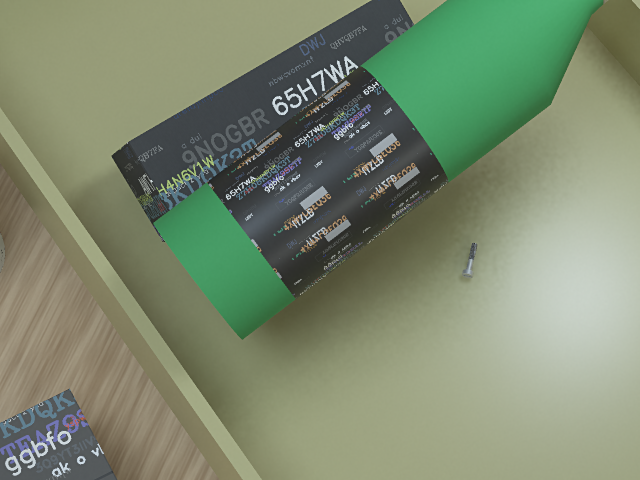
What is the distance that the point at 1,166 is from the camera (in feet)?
4.013

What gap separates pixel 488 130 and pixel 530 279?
0.152m

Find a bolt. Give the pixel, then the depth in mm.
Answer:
[470, 262], 1186 mm

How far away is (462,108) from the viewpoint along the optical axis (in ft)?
3.468

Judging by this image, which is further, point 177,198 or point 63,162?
point 63,162

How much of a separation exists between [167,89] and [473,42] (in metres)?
0.270

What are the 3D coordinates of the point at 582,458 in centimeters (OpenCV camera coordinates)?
(16.3, 13.6, 113.5)

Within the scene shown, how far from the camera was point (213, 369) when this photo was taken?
3.800 ft

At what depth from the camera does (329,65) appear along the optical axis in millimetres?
1157

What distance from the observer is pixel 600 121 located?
48.77 inches

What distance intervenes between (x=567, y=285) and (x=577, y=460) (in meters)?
0.119

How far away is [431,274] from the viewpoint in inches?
46.78

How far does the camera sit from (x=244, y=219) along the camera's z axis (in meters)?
1.052

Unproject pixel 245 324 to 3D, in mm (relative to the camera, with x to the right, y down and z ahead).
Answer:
(-44, 49, 1070)

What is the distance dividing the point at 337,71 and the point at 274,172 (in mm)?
127

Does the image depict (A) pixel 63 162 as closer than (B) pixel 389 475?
No

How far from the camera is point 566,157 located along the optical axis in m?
1.226

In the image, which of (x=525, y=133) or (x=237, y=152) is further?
(x=525, y=133)
